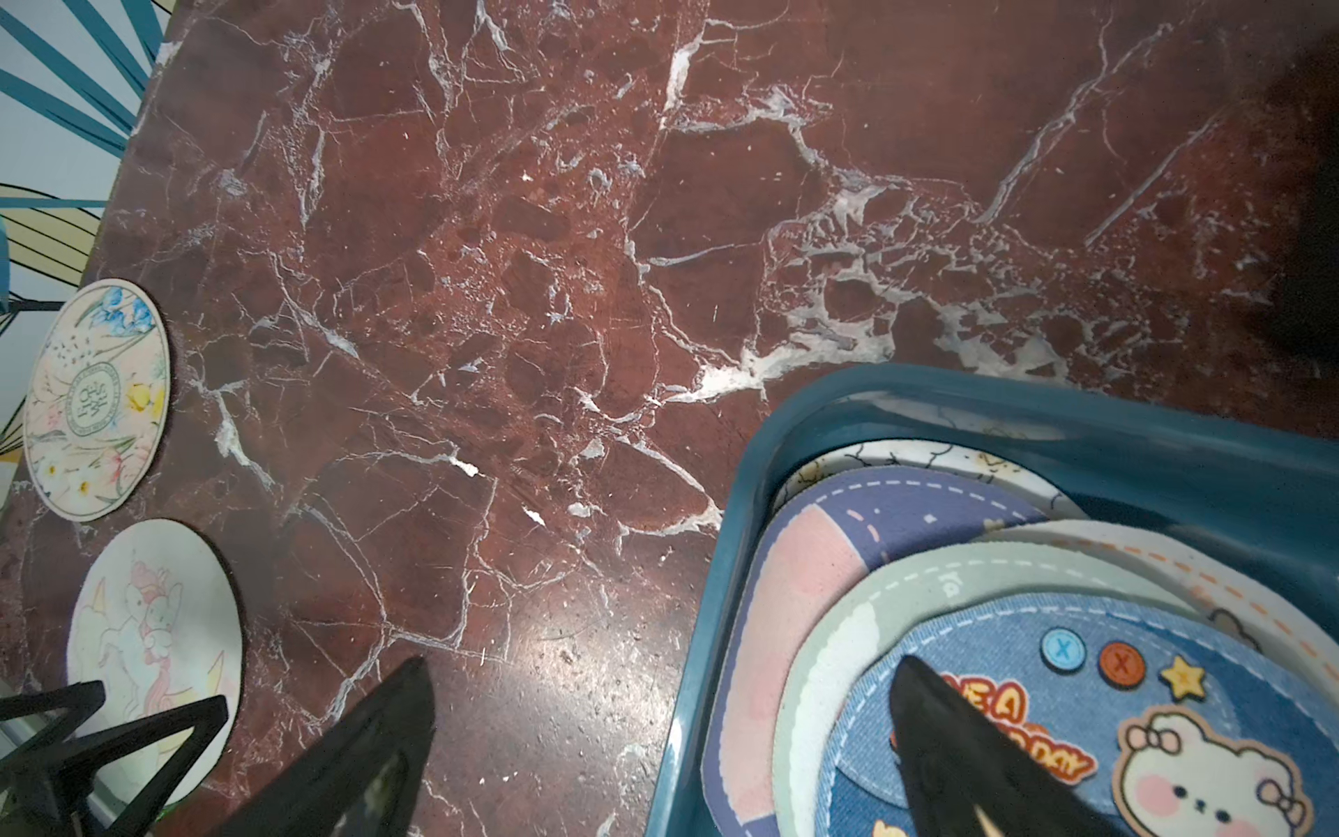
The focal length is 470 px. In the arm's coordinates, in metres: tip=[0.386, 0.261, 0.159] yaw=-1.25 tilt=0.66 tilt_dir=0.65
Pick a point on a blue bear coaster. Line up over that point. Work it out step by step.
Blue bear coaster: at (1188, 736)
Where the gripper would land: (708, 602)
Offset right in the picture ~ 0.156 m
Offset up in the picture ~ -0.039 m
Picture right, in the arm's axes = (cos(yaw), sin(yaw)) = (cos(-1.25), sin(-1.25)) = (0.315, -0.949)
Picture up, in the arm's axes = (-sin(yaw), cos(yaw)) = (0.949, 0.315)
Move = offset right * picture right + offset up * picture up = 0.156 * (0.315, -0.949) + (-0.039) * (0.949, 0.315) = (0.012, -0.160) m
Target = tip + move = (0.386, 0.261) + (0.012, -0.160) = (0.398, 0.101) m
Distance to move = sqrt(0.012**2 + (-0.160)**2) = 0.160 m
Lined up before the move (within 0.02 m)? 0.160 >= 0.02, so no
